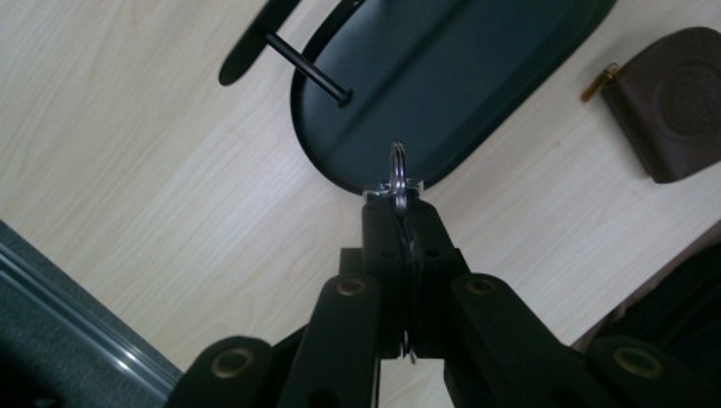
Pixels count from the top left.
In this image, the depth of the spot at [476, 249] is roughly 34 centimeters.
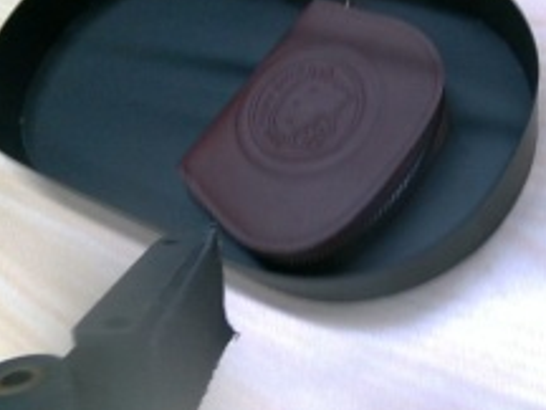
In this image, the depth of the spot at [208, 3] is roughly 32 centimeters.
